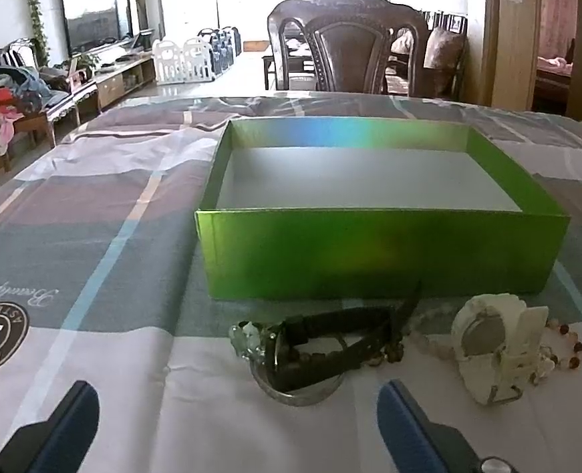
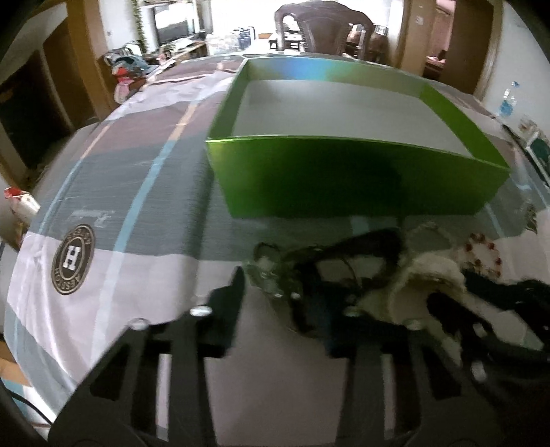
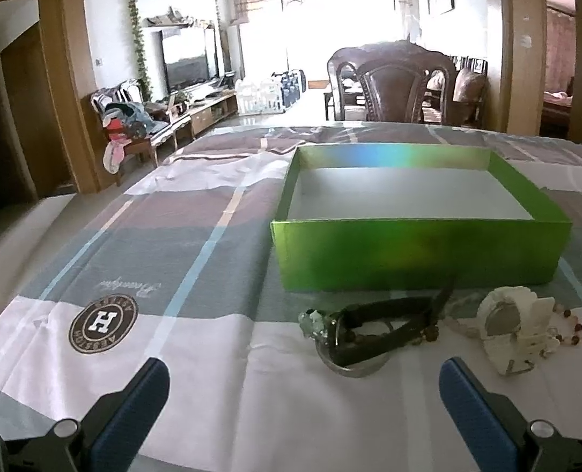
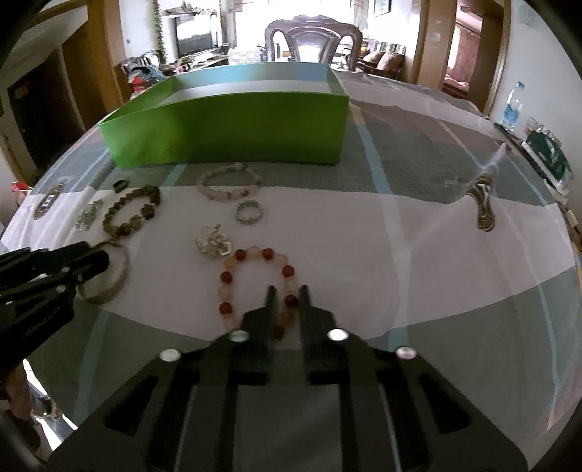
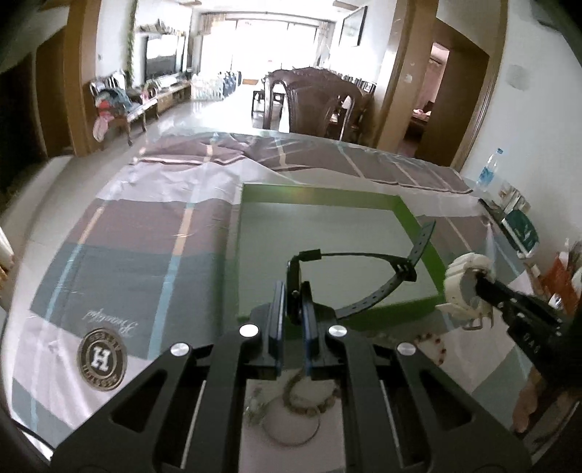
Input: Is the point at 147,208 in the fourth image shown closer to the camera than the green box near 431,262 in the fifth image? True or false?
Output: true
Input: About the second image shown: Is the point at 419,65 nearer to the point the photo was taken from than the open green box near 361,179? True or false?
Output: false
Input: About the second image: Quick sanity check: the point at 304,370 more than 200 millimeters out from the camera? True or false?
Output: false
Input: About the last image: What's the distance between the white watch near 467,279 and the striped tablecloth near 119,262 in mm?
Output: 436 millimeters
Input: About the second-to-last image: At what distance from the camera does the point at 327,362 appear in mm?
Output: 68 millimeters
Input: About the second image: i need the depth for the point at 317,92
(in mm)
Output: 245 millimeters
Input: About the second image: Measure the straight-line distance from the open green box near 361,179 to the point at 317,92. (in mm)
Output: 186 millimeters
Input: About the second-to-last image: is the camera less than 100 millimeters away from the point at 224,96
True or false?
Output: false
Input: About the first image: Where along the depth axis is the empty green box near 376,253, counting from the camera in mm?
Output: 272 millimeters
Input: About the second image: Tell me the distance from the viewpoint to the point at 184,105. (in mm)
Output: 298 millimeters
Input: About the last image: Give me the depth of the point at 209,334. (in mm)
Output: 223 millimeters
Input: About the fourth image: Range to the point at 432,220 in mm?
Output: 171 millimeters
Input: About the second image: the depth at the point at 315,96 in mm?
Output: 247 millimeters
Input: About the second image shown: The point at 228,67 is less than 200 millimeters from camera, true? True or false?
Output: false
